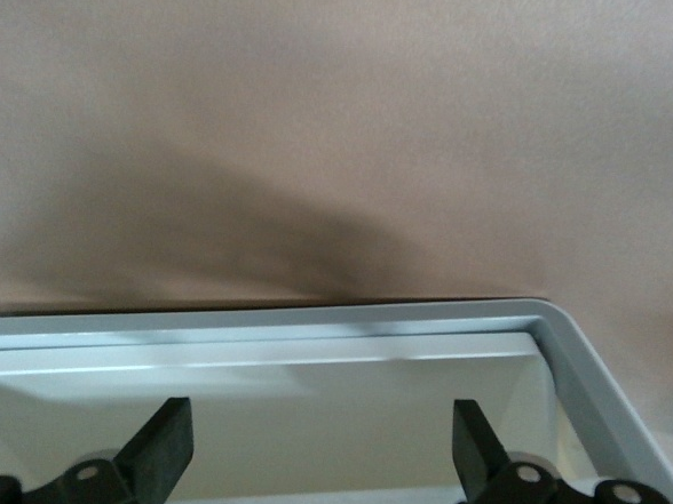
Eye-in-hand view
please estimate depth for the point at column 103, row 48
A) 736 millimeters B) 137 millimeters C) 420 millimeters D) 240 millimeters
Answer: B) 137 millimeters
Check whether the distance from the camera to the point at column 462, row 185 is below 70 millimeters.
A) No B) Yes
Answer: A) No
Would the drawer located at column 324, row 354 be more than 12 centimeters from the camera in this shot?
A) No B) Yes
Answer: B) Yes
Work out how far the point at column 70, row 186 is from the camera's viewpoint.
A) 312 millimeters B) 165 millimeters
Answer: B) 165 millimeters
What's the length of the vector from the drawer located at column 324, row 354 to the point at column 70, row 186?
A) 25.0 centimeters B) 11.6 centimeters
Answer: B) 11.6 centimeters
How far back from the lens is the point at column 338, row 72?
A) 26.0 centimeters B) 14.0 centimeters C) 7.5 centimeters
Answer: B) 14.0 centimeters
